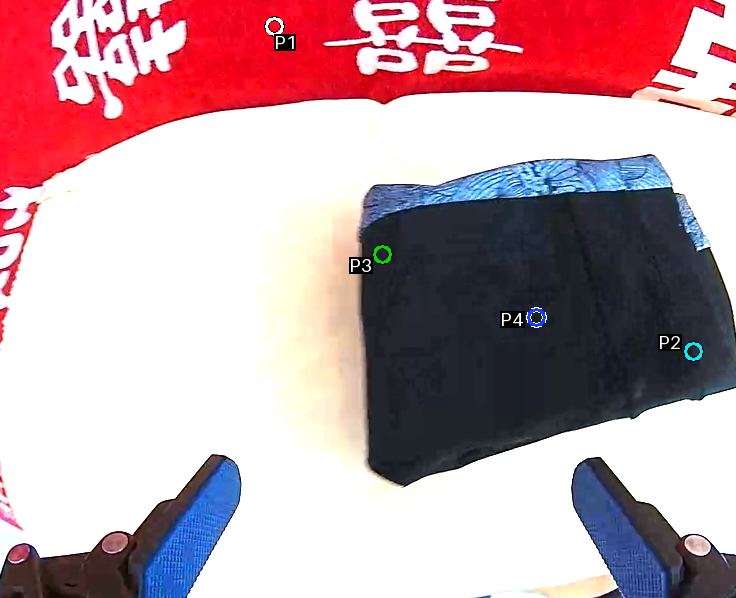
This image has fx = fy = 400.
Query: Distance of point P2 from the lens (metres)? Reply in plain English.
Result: In this image, the depth of point P2 is roughly 0.199 m.
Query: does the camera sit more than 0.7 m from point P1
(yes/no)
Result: no
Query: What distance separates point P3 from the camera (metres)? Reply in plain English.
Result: Point P3 sits 0.273 m from the camera.
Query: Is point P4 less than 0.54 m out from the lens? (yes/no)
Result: yes
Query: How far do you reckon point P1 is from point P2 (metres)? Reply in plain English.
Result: The distance of point P1 from point P2 is about 0.457 m.
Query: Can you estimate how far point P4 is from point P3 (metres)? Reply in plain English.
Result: From point P3 to point P4 it is 0.111 m.
